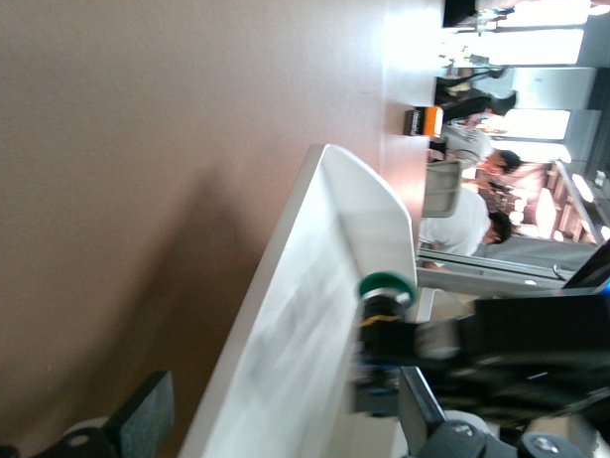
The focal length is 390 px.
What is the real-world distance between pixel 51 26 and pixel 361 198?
0.222 m

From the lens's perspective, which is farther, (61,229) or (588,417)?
(588,417)

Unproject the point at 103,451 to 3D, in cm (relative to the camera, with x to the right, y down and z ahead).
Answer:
(-5.2, 5.8, 9.9)

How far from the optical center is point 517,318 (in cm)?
20.0

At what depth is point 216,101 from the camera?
0.279 m

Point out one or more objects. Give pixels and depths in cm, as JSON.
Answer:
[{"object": "drawer", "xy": [289, 317], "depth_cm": 25.8}, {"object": "button", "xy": [385, 287], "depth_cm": 27.3}]

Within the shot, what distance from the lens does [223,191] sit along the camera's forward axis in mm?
301

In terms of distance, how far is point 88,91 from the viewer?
0.190m

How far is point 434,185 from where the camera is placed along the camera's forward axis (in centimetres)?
213.5

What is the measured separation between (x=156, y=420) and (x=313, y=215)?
17.4 centimetres

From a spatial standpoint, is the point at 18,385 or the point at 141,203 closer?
the point at 18,385

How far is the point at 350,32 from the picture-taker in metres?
0.514

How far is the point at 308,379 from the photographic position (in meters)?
0.297

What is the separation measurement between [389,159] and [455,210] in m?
1.355

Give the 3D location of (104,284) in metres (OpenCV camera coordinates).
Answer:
(-0.110, 0.031, 0.213)

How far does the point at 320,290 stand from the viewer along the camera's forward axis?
1.006ft

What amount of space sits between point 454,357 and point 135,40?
247 mm
